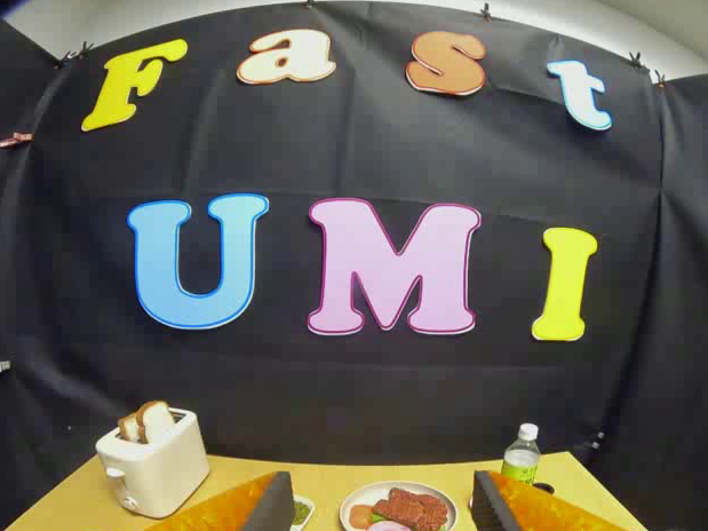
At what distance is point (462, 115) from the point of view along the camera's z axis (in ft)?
2.576

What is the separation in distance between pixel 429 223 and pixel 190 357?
61.3cm

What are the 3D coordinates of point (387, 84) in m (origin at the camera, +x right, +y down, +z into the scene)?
(0.063, -0.494, 0.785)

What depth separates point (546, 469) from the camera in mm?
615

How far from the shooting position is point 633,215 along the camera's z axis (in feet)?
2.558

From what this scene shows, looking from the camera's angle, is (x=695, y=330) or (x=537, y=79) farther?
(x=537, y=79)

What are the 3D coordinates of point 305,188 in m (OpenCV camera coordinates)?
(-0.101, -0.187, 0.769)

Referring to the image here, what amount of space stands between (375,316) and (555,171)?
1.900ft

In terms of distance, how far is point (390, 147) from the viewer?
775 mm

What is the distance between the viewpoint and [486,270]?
765 millimetres

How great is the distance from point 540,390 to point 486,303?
284 mm

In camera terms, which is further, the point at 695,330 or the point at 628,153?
the point at 628,153

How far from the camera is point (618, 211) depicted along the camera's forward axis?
77.9 centimetres

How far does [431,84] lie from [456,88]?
0.061 meters

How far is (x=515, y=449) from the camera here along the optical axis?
18.06 inches

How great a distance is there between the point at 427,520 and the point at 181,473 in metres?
0.463

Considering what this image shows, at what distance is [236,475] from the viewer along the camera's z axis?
666mm

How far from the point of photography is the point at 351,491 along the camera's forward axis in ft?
1.996

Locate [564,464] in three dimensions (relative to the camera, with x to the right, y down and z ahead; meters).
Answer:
(0.469, 0.492, 0.626)

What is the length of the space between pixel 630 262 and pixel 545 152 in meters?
0.386
